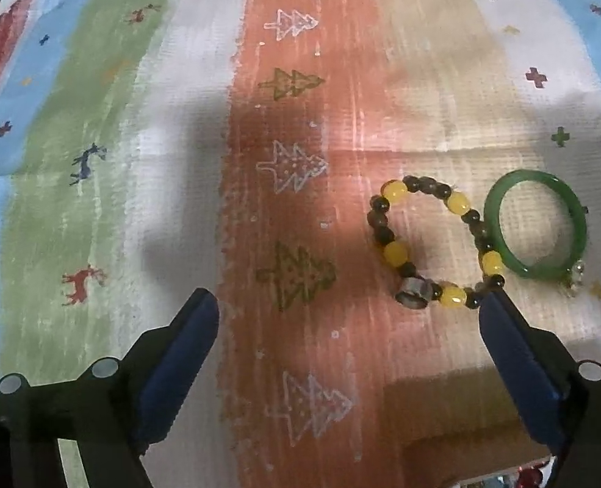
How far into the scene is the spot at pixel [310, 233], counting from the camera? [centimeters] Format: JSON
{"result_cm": 20.5}
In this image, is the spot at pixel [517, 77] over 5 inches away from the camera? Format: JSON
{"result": true}
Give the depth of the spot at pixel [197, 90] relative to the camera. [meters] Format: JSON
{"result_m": 0.236}
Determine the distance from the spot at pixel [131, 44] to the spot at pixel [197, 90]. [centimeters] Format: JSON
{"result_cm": 9.5}
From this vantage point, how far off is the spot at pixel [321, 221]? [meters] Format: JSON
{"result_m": 0.208}
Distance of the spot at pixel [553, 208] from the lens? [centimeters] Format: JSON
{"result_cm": 20.1}
